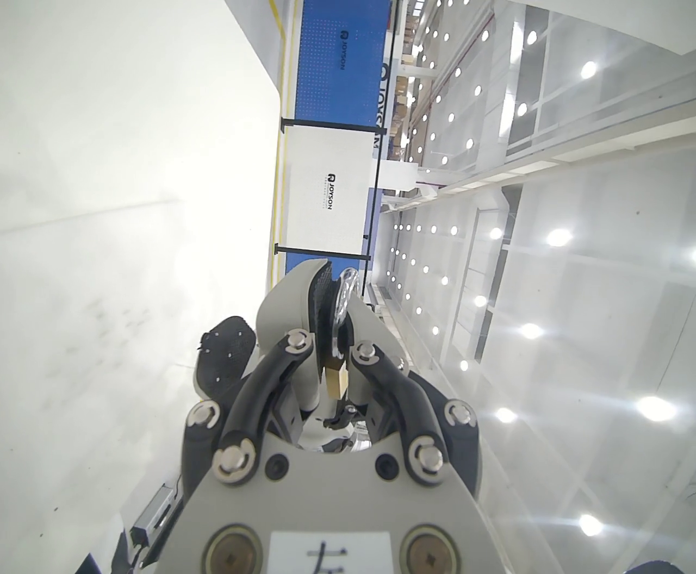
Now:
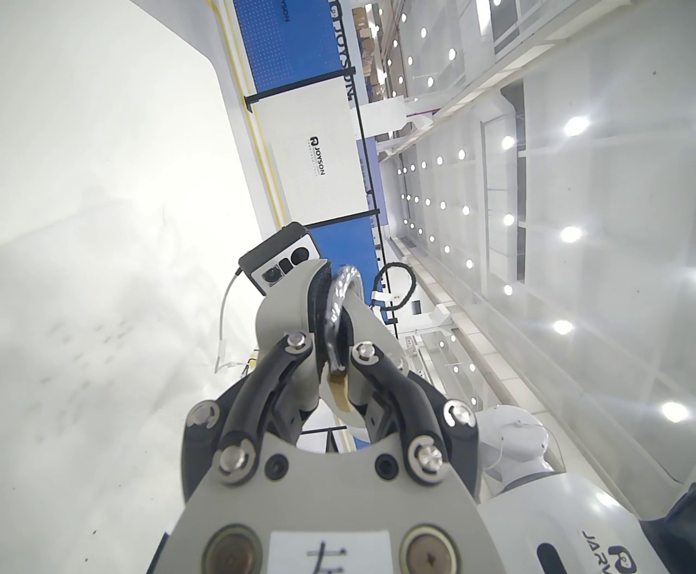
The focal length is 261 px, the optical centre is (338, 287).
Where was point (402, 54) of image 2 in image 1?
[428, 128]
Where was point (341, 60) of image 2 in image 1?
[377, 118]
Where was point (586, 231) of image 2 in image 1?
[545, 332]
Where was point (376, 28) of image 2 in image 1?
[412, 99]
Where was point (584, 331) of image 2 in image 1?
[523, 424]
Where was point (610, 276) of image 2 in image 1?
[557, 379]
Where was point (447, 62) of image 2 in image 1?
[464, 149]
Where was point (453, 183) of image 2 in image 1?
[440, 253]
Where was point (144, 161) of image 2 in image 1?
[207, 170]
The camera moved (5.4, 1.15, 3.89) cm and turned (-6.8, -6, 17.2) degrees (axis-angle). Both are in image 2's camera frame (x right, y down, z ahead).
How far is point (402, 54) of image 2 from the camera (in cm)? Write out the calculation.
In image 1: (428, 128)
Lens distortion: too large to triangulate
Depth by eye ≈ 617.1 cm
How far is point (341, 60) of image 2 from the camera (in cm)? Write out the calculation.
In image 1: (377, 118)
Lens distortion: too large to triangulate
Depth by eye ≈ 224.5 cm
